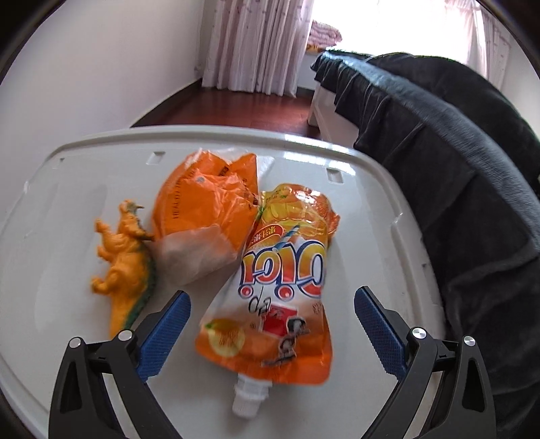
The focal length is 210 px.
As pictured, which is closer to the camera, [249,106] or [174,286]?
[174,286]

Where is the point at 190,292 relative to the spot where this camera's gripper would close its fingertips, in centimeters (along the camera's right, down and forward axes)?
(-5.9, 0.4, 0.6)

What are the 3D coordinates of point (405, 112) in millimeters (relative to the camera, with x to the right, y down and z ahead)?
(212, -194, 237)

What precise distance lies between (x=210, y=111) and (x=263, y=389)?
1433 mm

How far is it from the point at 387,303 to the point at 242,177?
0.157 metres

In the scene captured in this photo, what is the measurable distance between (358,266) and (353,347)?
0.231 feet

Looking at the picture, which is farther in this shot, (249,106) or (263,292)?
(249,106)

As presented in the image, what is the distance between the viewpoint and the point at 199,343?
0.102 meters

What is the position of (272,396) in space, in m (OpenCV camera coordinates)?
(0.000, 0.101, 0.101)

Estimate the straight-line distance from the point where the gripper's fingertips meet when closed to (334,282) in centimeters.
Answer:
5.5

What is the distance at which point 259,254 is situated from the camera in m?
0.123

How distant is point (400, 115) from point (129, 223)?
386mm

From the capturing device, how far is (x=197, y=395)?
0.094 meters

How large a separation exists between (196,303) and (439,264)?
0.239 metres

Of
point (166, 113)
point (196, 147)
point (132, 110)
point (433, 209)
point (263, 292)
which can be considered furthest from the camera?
point (166, 113)

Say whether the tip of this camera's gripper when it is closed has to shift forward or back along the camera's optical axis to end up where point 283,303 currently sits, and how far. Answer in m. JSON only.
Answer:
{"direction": "back", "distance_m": 0.021}

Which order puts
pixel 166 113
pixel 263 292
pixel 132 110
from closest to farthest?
pixel 263 292 → pixel 132 110 → pixel 166 113

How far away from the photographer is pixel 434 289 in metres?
0.158

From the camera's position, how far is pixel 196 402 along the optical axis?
0.298ft

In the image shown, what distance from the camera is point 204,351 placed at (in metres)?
0.100

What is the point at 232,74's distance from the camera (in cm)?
127.1

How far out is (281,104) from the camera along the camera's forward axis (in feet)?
4.432

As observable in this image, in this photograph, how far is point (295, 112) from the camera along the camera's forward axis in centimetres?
128.6

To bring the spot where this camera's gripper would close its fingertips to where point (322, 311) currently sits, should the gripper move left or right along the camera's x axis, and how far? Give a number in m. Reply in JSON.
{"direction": "right", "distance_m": 0.029}

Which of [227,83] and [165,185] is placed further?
[227,83]

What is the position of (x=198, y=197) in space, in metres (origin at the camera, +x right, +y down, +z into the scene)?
(-0.044, -0.023, 0.118)

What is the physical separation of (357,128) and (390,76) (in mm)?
179
